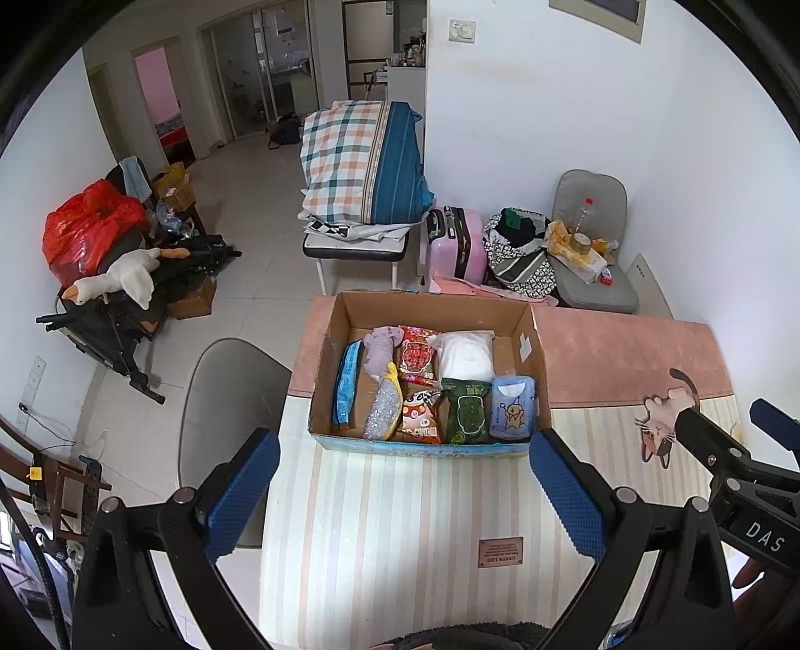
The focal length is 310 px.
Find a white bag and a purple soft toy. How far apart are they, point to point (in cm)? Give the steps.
White bag: pixel (465, 356), depth: about 50.2 cm
Purple soft toy: pixel (379, 348), depth: about 53.0 cm
Gap across the image: about 14.5 cm
Depth gap = 53.0 - 50.2 = 2.8 cm
Total distance = sqrt(gap across the image^2 + depth gap^2) = sqrt(14.5^2 + 2.8^2) = 14.8 cm
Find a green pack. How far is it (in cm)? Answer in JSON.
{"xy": [466, 411], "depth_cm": 45.4}
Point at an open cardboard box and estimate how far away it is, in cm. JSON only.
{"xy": [538, 395], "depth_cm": 44.5}
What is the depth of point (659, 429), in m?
0.474
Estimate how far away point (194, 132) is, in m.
2.776
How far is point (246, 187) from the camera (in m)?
2.351
